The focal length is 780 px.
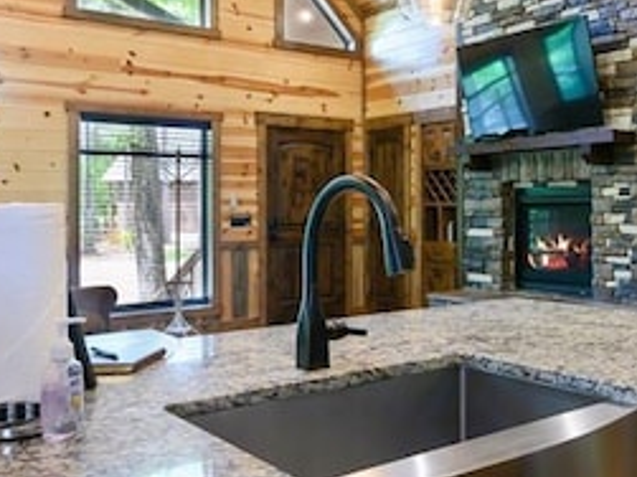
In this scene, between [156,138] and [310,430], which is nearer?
[310,430]

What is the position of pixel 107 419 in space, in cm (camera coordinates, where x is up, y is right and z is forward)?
(-28, -32, 133)

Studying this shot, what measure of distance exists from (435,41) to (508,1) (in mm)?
900

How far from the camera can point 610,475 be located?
1264 millimetres

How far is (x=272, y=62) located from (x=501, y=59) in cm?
226

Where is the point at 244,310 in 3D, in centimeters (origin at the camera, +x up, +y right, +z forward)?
(-63, -60, 717)

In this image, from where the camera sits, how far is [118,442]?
1.20 meters

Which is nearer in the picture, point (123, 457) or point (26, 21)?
point (123, 457)

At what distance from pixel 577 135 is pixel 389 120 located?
246 centimetres

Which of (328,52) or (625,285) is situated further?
(328,52)

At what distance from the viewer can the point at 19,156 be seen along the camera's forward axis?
20.5 ft

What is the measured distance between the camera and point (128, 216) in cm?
672

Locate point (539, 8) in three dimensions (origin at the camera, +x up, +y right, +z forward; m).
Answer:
(1.78, 1.71, 5.78)

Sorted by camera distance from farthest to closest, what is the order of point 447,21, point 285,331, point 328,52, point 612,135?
point 328,52 > point 612,135 > point 447,21 > point 285,331

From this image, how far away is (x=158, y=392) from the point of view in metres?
1.50

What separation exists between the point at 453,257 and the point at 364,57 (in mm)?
2199

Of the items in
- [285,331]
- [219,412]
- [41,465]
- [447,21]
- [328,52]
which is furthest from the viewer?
[328,52]

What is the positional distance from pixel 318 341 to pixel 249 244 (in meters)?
5.54

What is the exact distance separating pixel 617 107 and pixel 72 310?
4.51 m

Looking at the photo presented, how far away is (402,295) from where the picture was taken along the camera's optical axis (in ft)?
24.2

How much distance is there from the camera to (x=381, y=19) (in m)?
7.44

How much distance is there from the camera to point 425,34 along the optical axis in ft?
22.7

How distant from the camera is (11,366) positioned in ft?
4.20
